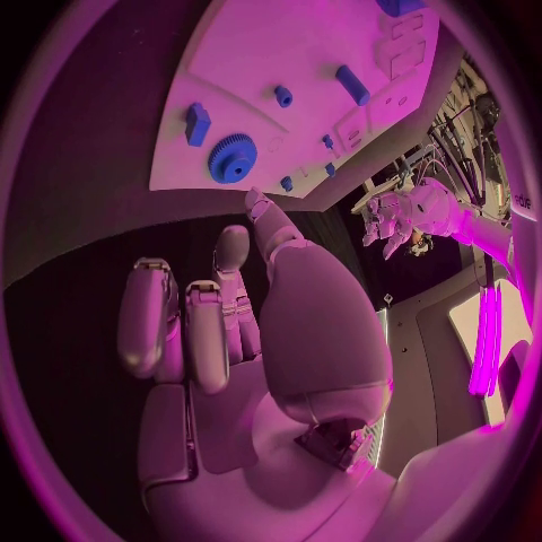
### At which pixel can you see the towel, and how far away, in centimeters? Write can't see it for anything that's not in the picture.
can't see it

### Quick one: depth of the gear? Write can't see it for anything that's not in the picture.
About 14.4 centimetres

